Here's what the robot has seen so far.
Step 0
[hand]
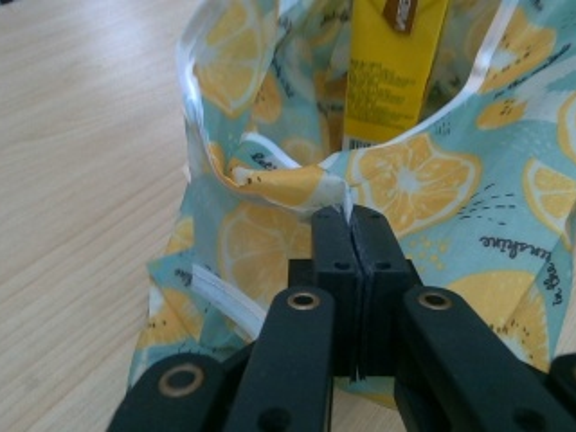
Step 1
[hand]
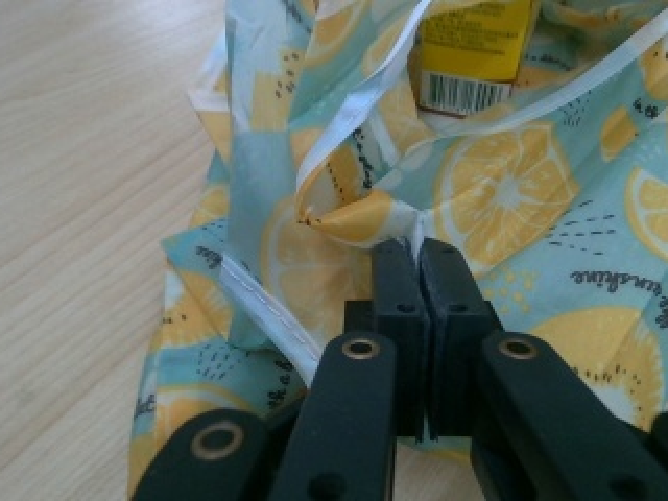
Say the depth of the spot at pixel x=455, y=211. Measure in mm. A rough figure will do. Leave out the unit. 154
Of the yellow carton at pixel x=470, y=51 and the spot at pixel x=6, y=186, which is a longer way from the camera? spot at pixel x=6, y=186
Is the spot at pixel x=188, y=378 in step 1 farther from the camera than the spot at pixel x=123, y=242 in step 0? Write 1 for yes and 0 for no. 0
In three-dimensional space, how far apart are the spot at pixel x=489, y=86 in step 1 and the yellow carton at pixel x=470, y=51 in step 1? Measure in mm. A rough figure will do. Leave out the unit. 19
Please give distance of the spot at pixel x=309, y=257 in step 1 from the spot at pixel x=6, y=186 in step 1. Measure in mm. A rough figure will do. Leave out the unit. 173
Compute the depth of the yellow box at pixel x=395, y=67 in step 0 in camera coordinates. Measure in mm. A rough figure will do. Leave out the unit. 190
